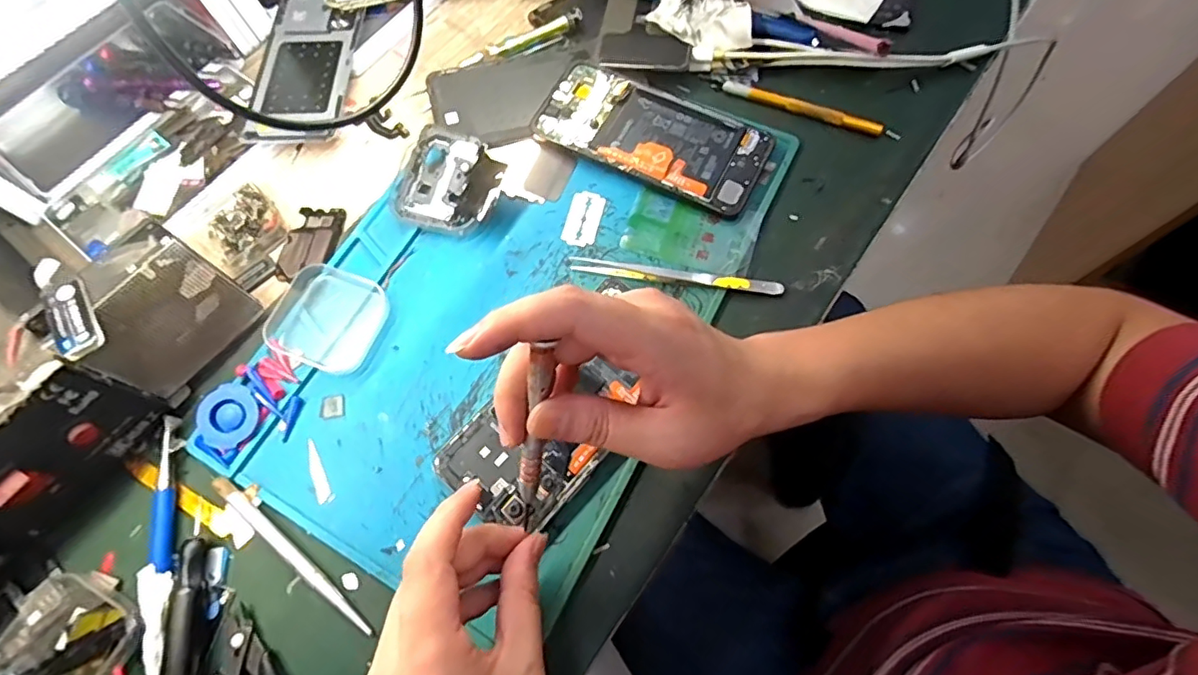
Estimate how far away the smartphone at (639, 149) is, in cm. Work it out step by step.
Opposite edges: (551, 91), (758, 179)
Physical span across the view ≈ 16.0 cm
Apparent span = √((758 − 551)² + (179 − 91)²) = 225 px
Focal length ≈ 560 px
Distance from the camera = focal length × physical span ÷ apparent span = 560 × 16.0 ÷ 225 = 39.8 cm
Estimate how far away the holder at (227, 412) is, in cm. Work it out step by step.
Opposite edges: (227, 382), (227, 450)
Physical span across the view ≈ 4.1 cm
Apparent span = 450 − 382 = 68 px
Distance from the camera = focal length × physical span ÷ apparent span = 560 × 4.1 ÷ 68 = 33.8 cm
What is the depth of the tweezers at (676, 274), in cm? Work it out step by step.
Opposite edges: (567, 263), (785, 291)
Physical span across the view ≈ 14.3 cm
Apparent span = √((785 − 567)² + (291 − 263)²) = 220 px
Distance from the camera = focal length × physical span ÷ apparent span = 560 × 14.3 ÷ 220 = 36.4 cm
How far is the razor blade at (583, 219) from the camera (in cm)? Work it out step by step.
Opposite edges: (592, 192), (575, 246)
Physical span across the view ≈ 3.9 cm
Apparent span = √((592 − 575)² + (246 − 192)²) = 57 px
Distance from the camera = focal length × physical span ÷ apparent span = 560 × 3.9 ÷ 57 = 38.3 cm
